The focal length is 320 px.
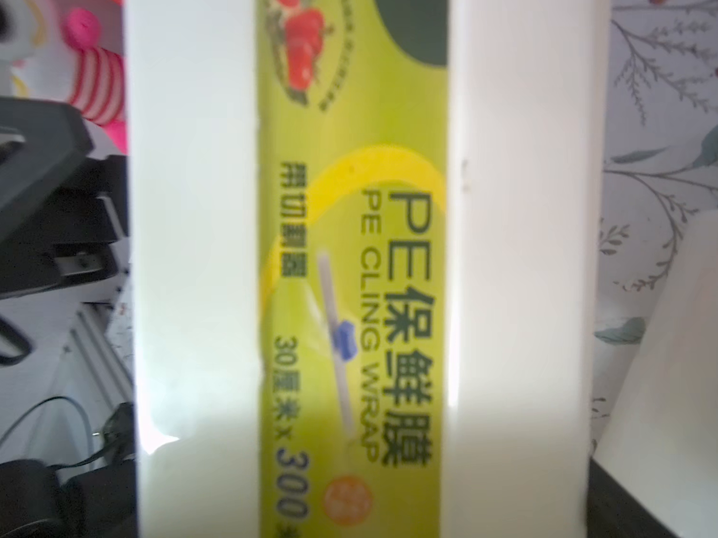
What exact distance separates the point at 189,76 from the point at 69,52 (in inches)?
17.84

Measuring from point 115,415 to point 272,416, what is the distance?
0.489 m

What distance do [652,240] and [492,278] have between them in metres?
0.187

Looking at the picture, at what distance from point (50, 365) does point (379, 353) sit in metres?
0.731

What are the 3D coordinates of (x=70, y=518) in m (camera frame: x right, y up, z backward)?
(-0.249, -0.203, -0.312)

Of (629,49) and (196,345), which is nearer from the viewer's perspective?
(196,345)

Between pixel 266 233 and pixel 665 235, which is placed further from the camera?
pixel 665 235

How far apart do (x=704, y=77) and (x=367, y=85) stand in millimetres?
238

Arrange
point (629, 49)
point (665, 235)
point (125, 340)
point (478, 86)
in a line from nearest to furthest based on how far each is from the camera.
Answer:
point (478, 86), point (665, 235), point (629, 49), point (125, 340)

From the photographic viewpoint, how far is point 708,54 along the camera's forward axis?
16.2cm

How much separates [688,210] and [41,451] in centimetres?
84.3

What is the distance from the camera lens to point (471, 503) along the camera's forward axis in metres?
0.055

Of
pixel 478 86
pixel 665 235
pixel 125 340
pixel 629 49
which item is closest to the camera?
pixel 478 86

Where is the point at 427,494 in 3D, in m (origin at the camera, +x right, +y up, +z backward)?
(0.012, -0.037, -0.056)

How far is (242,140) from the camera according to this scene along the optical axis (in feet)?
0.176

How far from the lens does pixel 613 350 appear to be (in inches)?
6.75

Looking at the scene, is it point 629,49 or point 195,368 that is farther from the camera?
point 629,49

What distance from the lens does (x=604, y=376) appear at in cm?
17.3

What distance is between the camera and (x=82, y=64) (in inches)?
14.76

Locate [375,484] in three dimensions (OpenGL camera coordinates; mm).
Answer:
(3, -35, -57)

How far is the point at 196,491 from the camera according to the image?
60 mm

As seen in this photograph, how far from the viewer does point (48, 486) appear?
12.28 inches

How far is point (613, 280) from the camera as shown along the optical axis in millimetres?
176
